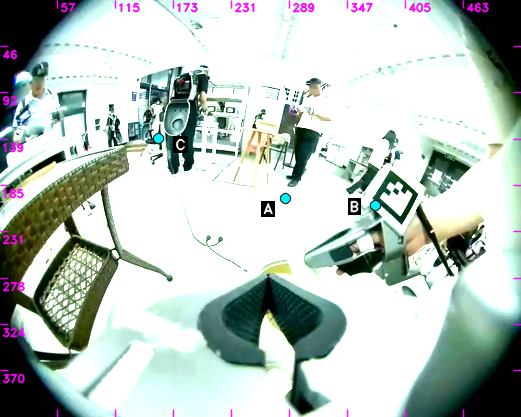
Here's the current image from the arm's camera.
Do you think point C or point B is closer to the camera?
point B
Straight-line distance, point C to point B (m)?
2.93
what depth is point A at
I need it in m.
1.51
